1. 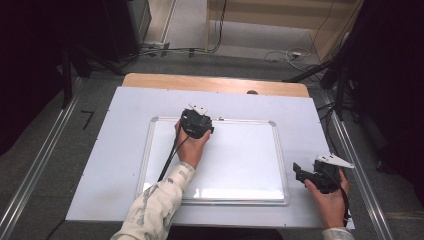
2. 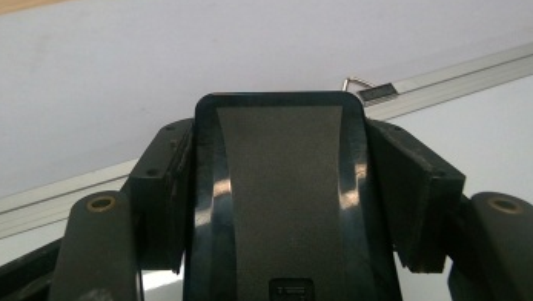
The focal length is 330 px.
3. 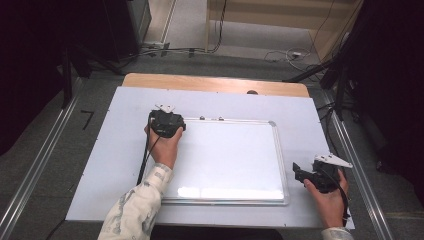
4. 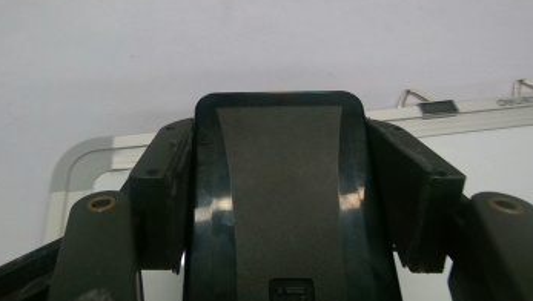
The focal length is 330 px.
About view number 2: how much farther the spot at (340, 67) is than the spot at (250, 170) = 0.111 metres
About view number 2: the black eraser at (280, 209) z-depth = 0.075 metres
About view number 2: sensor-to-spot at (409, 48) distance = 0.199 metres
